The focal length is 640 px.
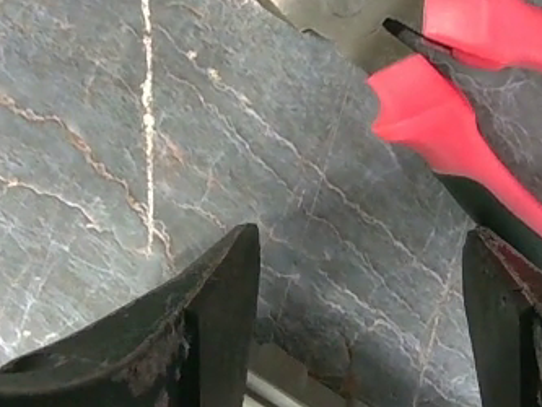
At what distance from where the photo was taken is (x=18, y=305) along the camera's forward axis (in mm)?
183

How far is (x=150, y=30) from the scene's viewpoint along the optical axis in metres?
0.161

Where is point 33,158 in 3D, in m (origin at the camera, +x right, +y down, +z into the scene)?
(-0.060, -0.012, 0.173)

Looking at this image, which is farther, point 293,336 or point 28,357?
point 293,336

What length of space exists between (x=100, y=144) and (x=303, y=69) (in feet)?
0.182

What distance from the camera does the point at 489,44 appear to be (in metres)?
0.129

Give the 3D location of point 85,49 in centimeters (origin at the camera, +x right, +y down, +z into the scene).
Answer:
(-4.5, -3.8, 16.5)

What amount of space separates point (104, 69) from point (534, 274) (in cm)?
11.4

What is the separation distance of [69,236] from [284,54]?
74mm

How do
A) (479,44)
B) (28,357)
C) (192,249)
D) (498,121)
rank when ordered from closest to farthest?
(28,357) < (479,44) < (498,121) < (192,249)

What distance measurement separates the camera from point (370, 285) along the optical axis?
0.165 metres

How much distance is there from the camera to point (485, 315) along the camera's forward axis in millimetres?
115

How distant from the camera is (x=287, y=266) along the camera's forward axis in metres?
0.168

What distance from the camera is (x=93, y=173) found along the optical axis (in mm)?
171

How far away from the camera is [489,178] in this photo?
13.7 centimetres

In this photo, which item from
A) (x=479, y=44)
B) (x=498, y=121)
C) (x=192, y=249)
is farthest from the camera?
(x=192, y=249)

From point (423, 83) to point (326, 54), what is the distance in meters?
0.031

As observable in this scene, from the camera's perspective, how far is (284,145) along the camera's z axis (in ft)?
0.528

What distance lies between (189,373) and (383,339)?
87 millimetres

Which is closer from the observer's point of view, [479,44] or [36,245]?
[479,44]

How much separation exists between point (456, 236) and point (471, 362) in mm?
34

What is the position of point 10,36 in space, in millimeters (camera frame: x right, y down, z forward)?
(-64, -42, 167)

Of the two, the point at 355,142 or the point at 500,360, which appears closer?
the point at 500,360
